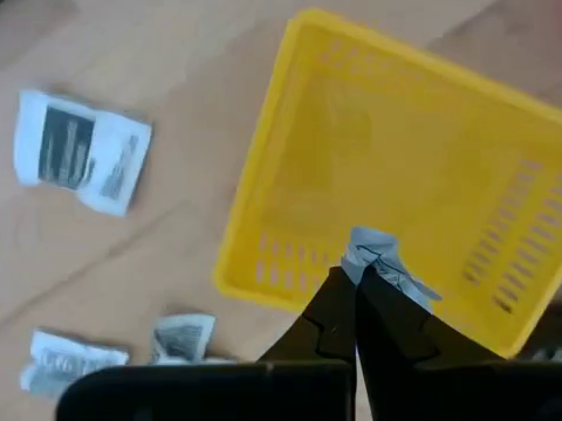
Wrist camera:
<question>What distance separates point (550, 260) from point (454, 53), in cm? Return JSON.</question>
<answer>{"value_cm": 10.9}</answer>
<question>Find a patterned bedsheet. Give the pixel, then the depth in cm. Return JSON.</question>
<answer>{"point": null, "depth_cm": null}</answer>
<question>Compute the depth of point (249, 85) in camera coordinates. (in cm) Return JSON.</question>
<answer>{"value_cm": 18.3}</answer>
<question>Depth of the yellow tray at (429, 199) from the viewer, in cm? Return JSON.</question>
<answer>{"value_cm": 20.3}</answer>
